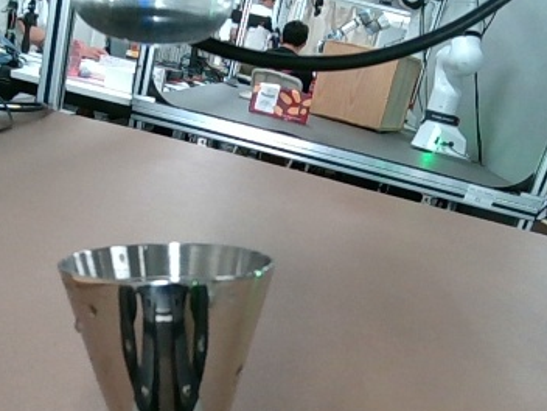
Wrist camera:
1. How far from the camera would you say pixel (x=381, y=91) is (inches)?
Close to 105.6 in.
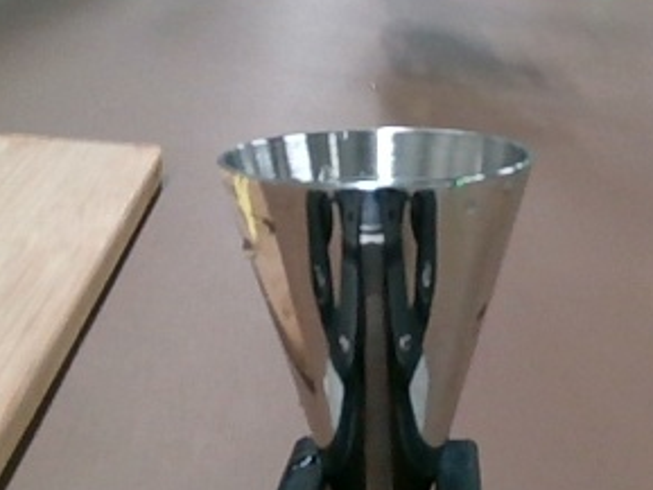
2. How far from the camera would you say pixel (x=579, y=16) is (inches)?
Close to 41.7 in.
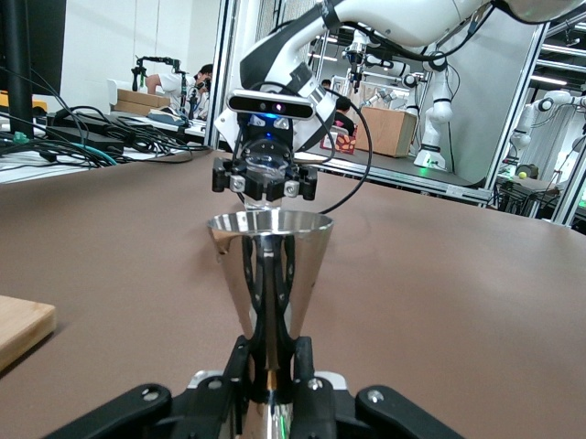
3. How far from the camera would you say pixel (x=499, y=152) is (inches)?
Close to 67.5 in.
